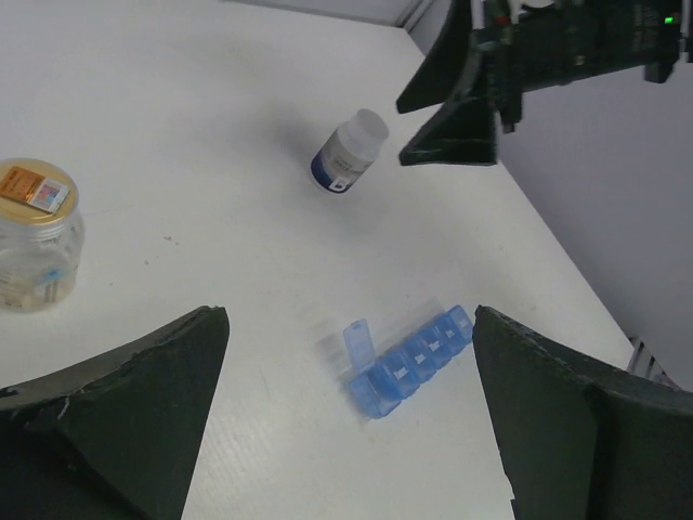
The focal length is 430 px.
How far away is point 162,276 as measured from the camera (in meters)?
0.32

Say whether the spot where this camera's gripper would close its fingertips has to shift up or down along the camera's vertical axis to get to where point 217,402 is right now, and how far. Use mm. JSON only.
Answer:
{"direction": "down", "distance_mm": 78}

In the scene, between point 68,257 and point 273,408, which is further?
point 273,408

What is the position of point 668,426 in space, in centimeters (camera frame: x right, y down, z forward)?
(4.4, 2.2, 5.7)

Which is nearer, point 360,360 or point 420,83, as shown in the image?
point 360,360

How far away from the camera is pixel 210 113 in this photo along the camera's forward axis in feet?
1.37

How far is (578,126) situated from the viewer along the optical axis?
698 mm

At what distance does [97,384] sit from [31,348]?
224 millimetres

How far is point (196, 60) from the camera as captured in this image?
44.3 centimetres

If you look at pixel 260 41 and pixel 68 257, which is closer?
pixel 68 257

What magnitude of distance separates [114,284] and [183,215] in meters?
0.08

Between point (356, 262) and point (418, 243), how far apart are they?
107 millimetres

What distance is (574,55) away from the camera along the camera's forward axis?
11.76 inches

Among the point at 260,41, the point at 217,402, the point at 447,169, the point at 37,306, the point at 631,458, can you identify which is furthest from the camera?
the point at 447,169

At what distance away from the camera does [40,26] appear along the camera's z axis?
358mm

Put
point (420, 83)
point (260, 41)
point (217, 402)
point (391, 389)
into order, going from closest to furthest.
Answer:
point (217, 402), point (391, 389), point (420, 83), point (260, 41)

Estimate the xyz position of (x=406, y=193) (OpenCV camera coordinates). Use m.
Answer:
(0.076, -0.090, 0.539)

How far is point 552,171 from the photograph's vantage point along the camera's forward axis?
0.74m

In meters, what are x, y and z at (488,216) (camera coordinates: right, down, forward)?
(0.211, -0.071, 0.630)

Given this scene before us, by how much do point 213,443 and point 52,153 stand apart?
243mm

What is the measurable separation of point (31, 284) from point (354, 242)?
28.3cm

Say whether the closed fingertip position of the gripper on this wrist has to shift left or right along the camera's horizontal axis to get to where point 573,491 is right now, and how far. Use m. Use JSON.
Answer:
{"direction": "right", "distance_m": 0.044}

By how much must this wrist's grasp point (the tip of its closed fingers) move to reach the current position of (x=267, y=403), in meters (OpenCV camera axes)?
(-0.059, 0.085, 0.165)

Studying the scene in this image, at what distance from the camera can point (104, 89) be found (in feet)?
1.19

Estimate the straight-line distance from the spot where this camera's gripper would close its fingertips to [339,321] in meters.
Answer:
0.24

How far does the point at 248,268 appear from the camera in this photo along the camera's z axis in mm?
359

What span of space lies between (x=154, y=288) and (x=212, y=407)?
9.6cm
